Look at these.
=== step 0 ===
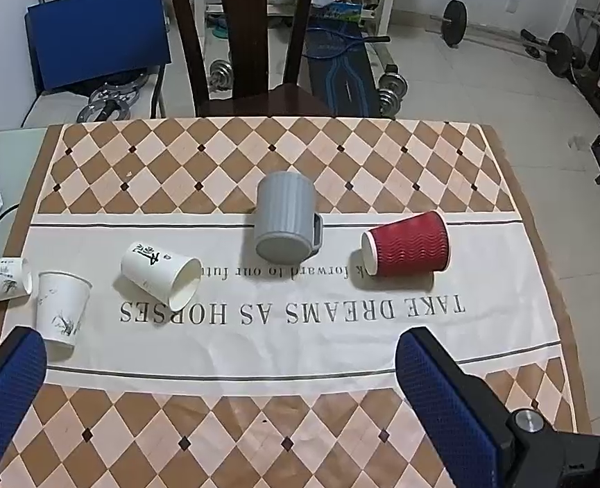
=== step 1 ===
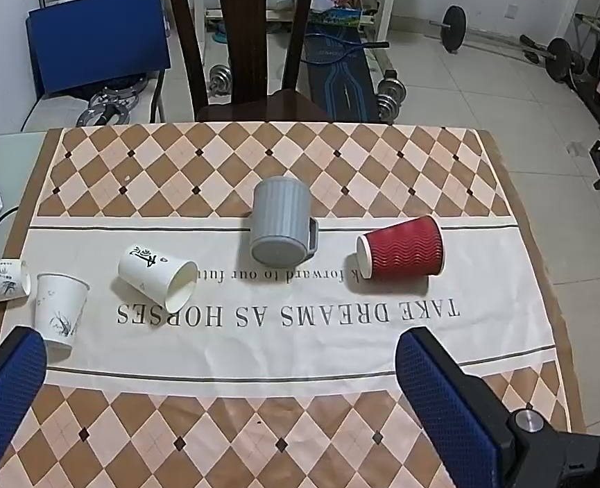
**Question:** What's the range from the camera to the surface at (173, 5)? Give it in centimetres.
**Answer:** 95.1 centimetres

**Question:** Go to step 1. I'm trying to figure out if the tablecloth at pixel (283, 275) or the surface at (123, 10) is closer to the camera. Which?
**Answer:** the tablecloth at pixel (283, 275)

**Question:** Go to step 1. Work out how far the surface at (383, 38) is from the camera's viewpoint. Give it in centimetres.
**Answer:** 210.2 centimetres

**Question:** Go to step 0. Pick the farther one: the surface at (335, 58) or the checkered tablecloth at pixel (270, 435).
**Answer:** the surface at (335, 58)

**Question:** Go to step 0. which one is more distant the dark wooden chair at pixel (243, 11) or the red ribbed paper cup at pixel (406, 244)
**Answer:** the dark wooden chair

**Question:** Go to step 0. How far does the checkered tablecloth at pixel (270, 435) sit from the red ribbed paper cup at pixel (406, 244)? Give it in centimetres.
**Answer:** 29.2 centimetres

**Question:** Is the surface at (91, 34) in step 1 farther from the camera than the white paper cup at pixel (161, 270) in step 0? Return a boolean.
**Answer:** true

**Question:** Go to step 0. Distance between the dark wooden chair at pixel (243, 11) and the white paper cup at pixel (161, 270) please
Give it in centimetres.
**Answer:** 85.8 centimetres

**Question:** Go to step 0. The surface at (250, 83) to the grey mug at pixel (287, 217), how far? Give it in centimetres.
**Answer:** 80.5 centimetres

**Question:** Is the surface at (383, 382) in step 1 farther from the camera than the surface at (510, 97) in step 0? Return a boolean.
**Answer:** false

